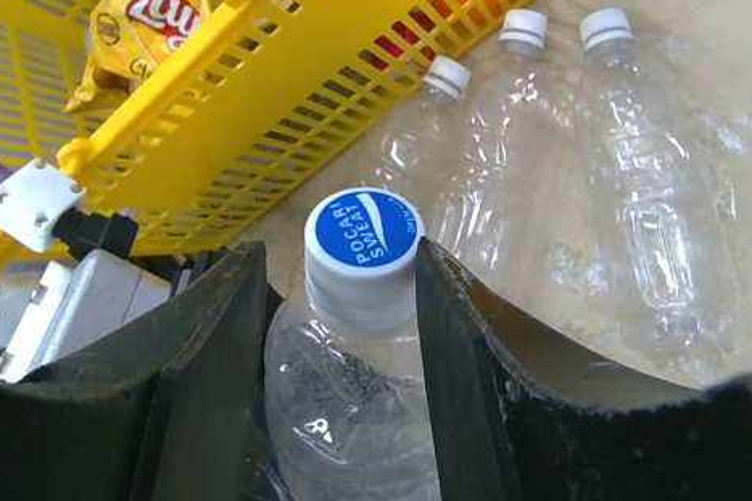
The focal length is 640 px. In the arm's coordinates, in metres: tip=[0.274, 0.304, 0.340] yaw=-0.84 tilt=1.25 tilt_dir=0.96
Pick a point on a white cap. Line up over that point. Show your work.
White cap: pixel (364, 232)
Where the gripper would land: (336, 253)
Offset right in the picture ≈ 0.006 m
Offset up in the picture ≈ 0.005 m
Picture right, in the arm's axes = (cos(yaw), sin(yaw)) = (cos(-0.84), sin(-0.84)) = (0.667, -0.745)
Picture up, in the arm's axes = (-sin(yaw), cos(yaw)) = (0.745, 0.667)
Move = offset right * picture right + offset up * picture up = 0.006 * (0.667, -0.745) + 0.005 * (0.745, 0.667) = (0.008, -0.001) m
Goal = tip + move = (0.274, 0.304) + (0.008, -0.001) = (0.282, 0.303) m
Length of the move = sqrt(0.008^2 + (-0.001)^2) = 0.008 m
Lined up to begin with (within 0.02 m)? 0.008 < 0.02, so yes
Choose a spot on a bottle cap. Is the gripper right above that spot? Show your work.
Bottle cap: pixel (525, 26)
Where the gripper would land: (336, 253)
Offset right in the picture ≈ -0.029 m (measured parallel to the ground, though from here the point appears right of the landing spot)
Offset up in the picture ≈ 0.202 m
Picture right, in the arm's axes = (cos(yaw), sin(yaw)) = (cos(-0.84), sin(-0.84)) = (0.667, -0.745)
Picture up, in the arm's axes = (-sin(yaw), cos(yaw)) = (0.745, 0.667)
Move = offset right * picture right + offset up * picture up = -0.029 * (0.667, -0.745) + 0.202 * (0.745, 0.667) = (0.131, 0.156) m
Goal = tip + move = (0.274, 0.304) + (0.131, 0.156) = (0.405, 0.460) m
Length of the move = sqrt(0.131^2 + 0.156^2) = 0.204 m
Lined up (within 0.02 m)? 0.204 >= 0.02, so no
